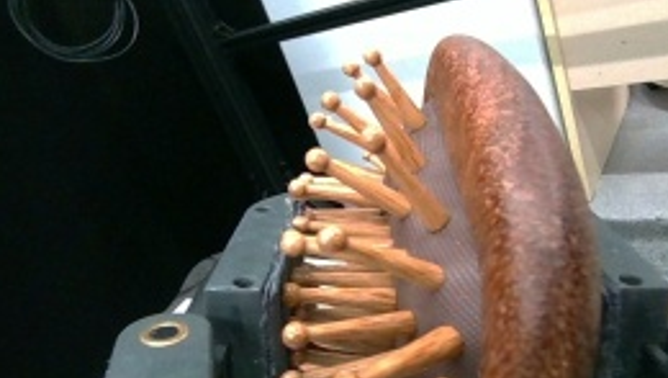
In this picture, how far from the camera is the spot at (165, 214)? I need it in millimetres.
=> 1476 millimetres
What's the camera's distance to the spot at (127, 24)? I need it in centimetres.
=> 139.2 centimetres
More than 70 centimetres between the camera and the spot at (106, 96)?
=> yes
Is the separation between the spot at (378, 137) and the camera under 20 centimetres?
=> yes
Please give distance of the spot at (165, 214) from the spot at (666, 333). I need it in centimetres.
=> 148.2 centimetres
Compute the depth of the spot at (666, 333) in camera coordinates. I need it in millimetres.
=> 75 millimetres
